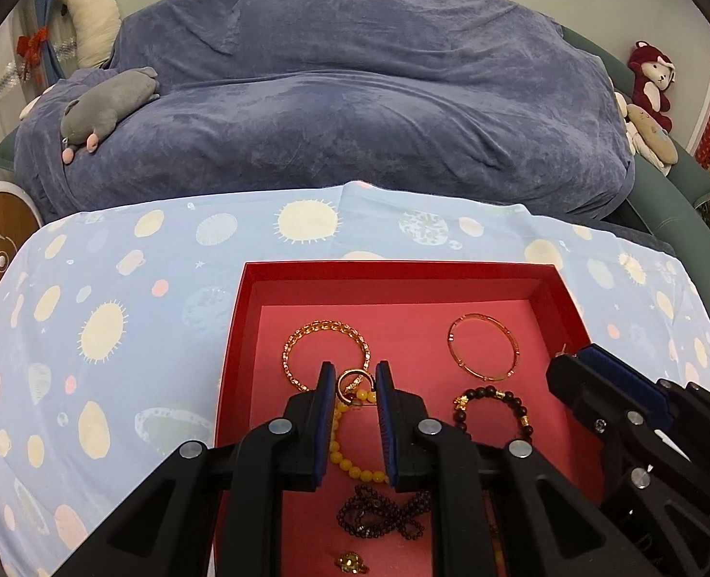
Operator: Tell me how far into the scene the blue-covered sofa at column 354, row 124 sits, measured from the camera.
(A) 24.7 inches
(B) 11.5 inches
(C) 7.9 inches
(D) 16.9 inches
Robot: A
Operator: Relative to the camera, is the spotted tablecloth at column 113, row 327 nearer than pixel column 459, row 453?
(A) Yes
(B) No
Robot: B
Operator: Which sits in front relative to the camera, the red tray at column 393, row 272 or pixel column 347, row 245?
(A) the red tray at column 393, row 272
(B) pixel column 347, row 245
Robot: A
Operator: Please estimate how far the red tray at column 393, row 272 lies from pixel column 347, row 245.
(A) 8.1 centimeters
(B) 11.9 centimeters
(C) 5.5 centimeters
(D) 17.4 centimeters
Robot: A
